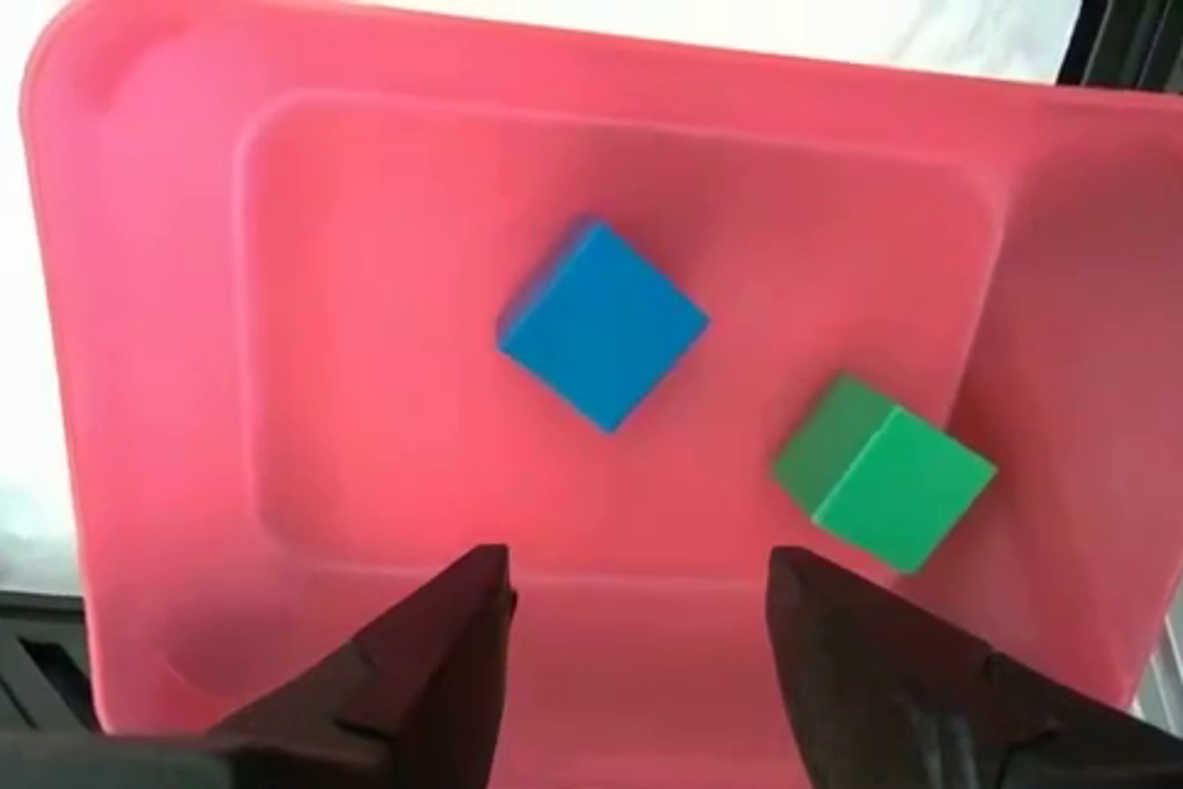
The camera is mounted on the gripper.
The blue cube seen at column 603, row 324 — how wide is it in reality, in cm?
3.2
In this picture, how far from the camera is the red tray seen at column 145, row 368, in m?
0.138
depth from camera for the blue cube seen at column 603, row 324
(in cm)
15.6
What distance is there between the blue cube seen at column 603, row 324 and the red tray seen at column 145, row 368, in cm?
8.4
